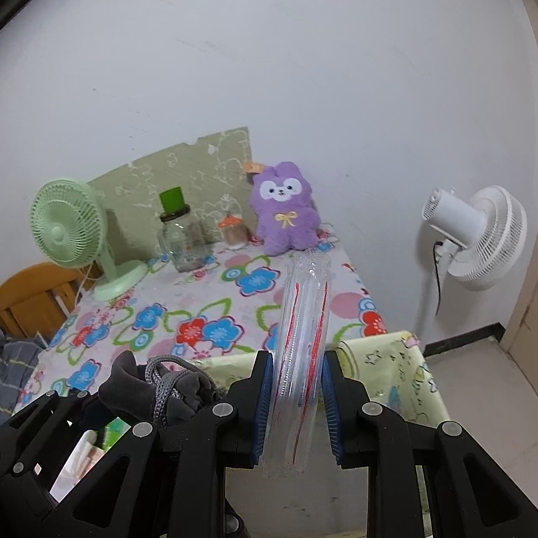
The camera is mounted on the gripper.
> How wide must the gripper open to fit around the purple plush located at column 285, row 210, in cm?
13.2 centimetres.
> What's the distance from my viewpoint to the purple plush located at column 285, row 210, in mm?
529 millimetres.
